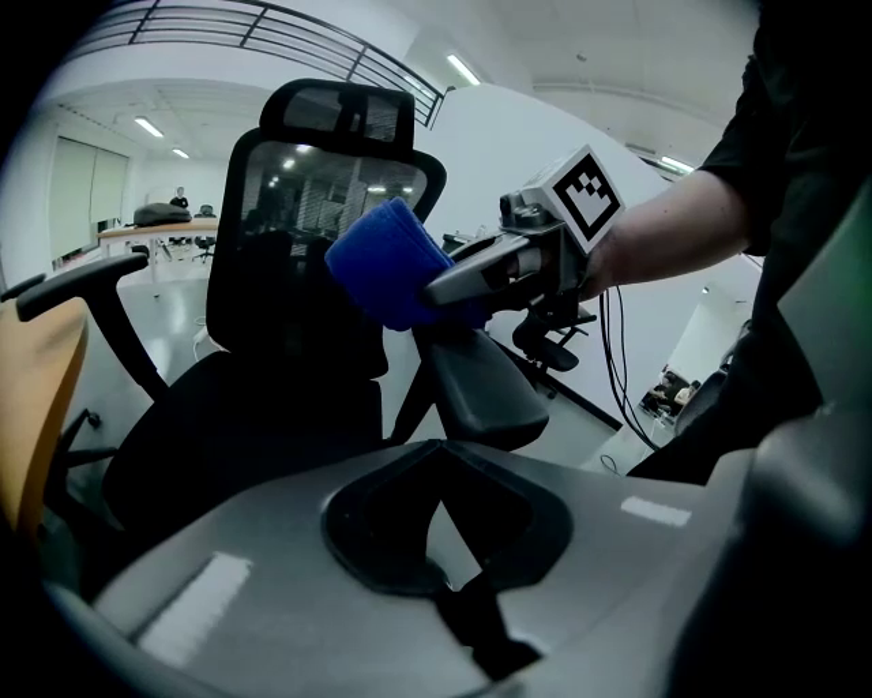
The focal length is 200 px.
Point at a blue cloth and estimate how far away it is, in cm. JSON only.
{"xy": [386, 258], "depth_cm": 15.8}
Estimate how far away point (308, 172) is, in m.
0.323
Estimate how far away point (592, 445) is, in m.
1.368
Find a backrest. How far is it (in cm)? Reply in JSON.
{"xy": [282, 211], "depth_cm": 33.0}
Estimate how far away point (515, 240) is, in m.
0.154
